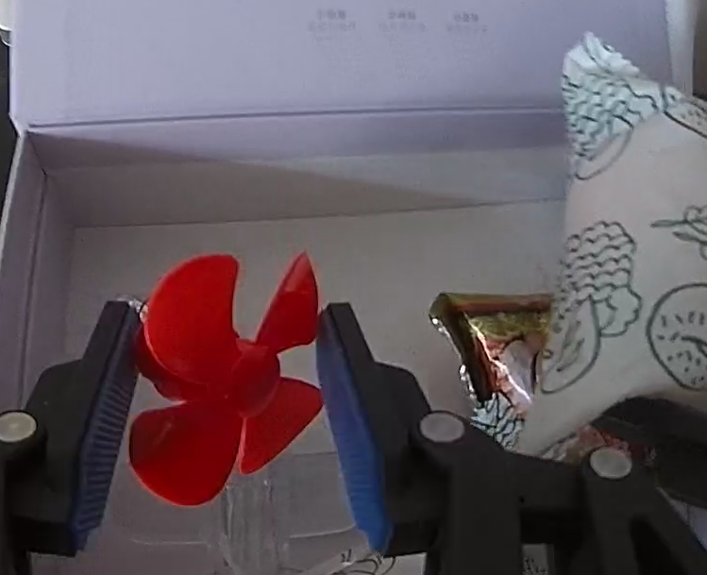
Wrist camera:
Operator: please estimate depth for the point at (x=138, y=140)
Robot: Roughly 15cm from the viewpoint.
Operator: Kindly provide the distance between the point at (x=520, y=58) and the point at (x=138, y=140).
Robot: I'd say 12cm.
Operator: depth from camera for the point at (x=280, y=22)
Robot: I'd say 15cm.
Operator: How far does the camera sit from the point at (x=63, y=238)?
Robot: Estimated at 17cm.
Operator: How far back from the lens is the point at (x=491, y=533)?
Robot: About 7cm from the camera.
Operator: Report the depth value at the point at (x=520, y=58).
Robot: Maybe 17cm.
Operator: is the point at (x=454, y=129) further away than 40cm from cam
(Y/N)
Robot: N
